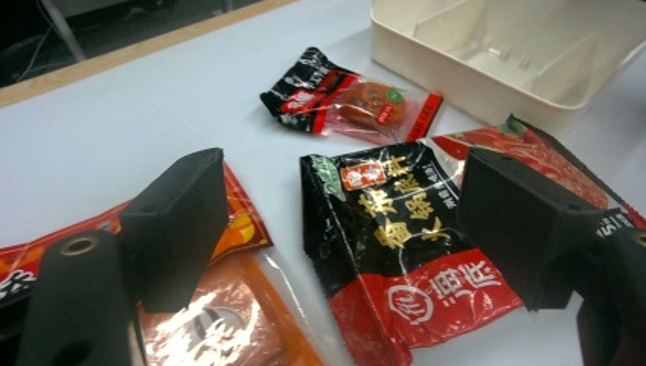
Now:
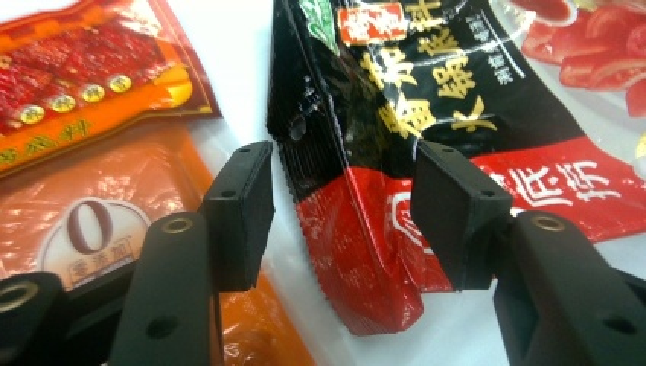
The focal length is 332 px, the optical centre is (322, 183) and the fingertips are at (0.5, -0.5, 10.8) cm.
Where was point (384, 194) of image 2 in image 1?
[382, 288]
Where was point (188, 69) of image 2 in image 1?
[250, 216]
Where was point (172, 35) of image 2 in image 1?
[237, 194]
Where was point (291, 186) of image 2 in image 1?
[324, 288]
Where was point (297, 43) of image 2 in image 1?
[319, 197]
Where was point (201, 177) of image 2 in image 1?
[267, 286]
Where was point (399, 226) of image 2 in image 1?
[394, 308]
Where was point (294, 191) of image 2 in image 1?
[326, 291]
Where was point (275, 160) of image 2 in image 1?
[310, 272]
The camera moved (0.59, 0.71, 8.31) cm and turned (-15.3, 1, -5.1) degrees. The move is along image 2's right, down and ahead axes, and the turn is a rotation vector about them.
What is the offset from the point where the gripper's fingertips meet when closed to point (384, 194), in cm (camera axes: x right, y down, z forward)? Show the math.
Same point in image 1: (382, 288)
Lens distortion: small
Without the rotation = (382, 288) rotated by (15.3, -1, 5.1) degrees = (368, 200)
Parallax in x = 368 - 384 = -16 px
Pixels from centre = 368 - 322 = 46 px
Depth = (focal length · move right - pixels from centre · move ahead) / parallax = (332 · 0.59 - 46 · 8.31) / (-16) = (195.88 - 382.26) / (-16) = -186.38 / (-16) = 11.6 cm
Right of the camera = (x - centre x) · depth / focal length = (384 - 322) · 11.6 / 332 = 2.2 cm
Down from the camera = (y - centre y) · depth / focal length = (194 - 183) · 11.6 / 332 = 0.4 cm
Offset = (right, down, depth) - fingertips = (2.2, 0.4, 11.6) - (0.5, -0.5, 10.8) = (1.7, 0.9, 0.8) cm
Between the fingers? maybe
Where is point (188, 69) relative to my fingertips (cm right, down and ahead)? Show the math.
Same point in image 1: (250, 216)
Lens distortion: small
Without the rotation = (250, 216) rotated by (15.3, -1, 5.1) degrees = (244, 120)
Parallax in x = 244 - 188 = 56 px
Pixels from centre = 244 - 322 = -78 px
Depth = (focal length · move right - pixels from centre · move ahead) / parallax = (332 · 0.59 - (-78) · 8.31) / 56 = (195.88 - (-648.18)) / 56 = 844.06 / 56 = 15.1 cm
Right of the camera = (x - centre x) · depth / focal length = (188 - 322) · 15.1 / 332 = -6.1 cm
Down from the camera = (y - centre y) · depth / focal length = (69 - 183) · 15.1 / 332 = -5.2 cm
Offset = (right, down, depth) - fingertips = (-6.1, -5.2, 15.1) - (0.5, -0.5, 10.8) = (-6.6, -4.7, 4.3) cm
Between the fingers? no
